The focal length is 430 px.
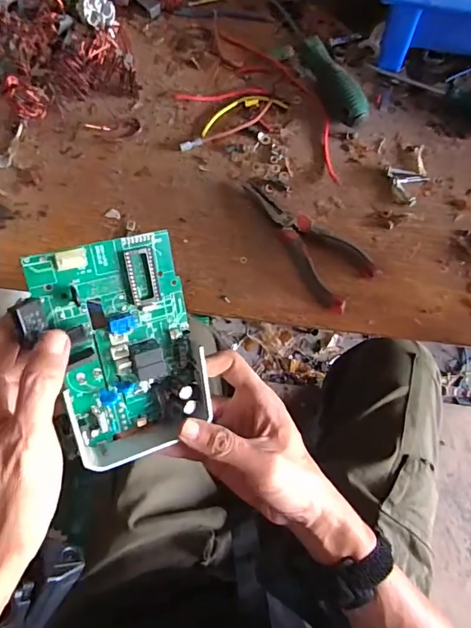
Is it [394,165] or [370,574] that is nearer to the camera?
[370,574]

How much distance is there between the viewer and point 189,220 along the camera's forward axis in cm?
43.2

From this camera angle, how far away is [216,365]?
325 mm

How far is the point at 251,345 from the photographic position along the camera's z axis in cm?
112.7

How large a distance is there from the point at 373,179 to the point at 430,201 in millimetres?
58

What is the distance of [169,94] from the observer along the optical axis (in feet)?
1.554

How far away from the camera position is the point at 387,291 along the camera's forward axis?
39.6 cm

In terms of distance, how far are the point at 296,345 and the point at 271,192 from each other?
726 mm

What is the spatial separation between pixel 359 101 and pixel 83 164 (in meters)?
0.287

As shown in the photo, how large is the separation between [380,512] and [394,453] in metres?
0.067

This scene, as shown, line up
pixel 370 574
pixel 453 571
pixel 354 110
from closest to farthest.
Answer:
pixel 370 574 < pixel 354 110 < pixel 453 571

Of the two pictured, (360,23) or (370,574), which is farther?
(360,23)

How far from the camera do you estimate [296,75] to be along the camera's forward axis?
0.464 metres

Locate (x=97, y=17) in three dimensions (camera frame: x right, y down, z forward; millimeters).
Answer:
(-153, -331, 486)

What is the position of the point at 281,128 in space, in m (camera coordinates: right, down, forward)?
(0.047, -0.192, 0.449)

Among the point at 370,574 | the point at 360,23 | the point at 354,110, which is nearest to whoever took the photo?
the point at 370,574

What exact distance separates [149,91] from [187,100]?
4.5 centimetres

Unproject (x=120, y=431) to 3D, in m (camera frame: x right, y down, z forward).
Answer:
(-0.079, 0.081, 0.301)

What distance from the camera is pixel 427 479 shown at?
493 mm

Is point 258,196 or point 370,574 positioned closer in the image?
point 370,574

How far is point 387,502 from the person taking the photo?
0.476m

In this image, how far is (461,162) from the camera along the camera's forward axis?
42.3cm

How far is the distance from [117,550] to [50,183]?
1.285 ft
